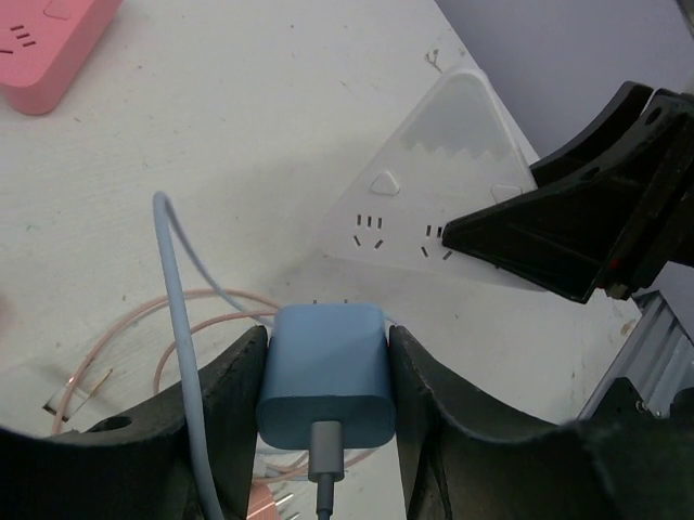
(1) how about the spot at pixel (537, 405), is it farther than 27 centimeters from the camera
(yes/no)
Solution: yes
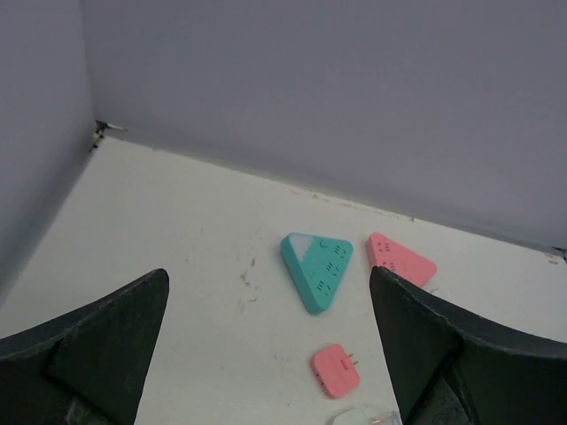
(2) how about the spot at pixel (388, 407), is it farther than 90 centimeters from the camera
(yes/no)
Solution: no
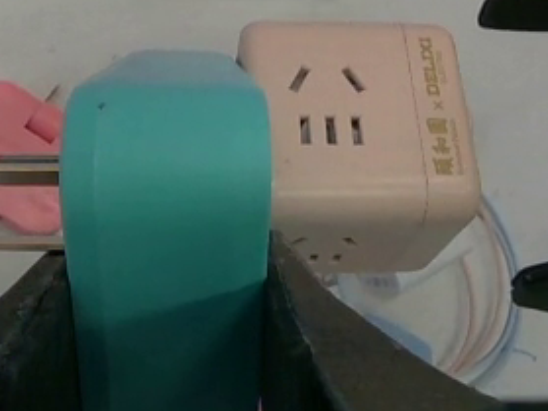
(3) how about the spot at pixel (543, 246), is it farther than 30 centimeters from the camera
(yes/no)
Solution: yes
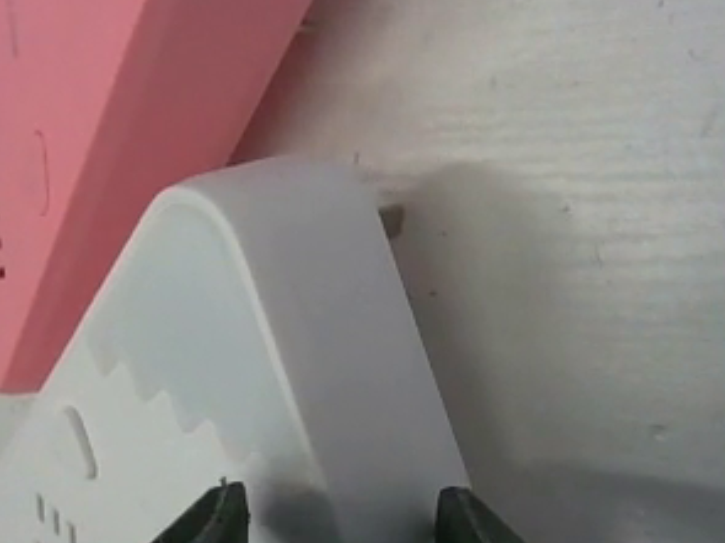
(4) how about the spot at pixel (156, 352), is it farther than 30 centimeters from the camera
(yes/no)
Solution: no
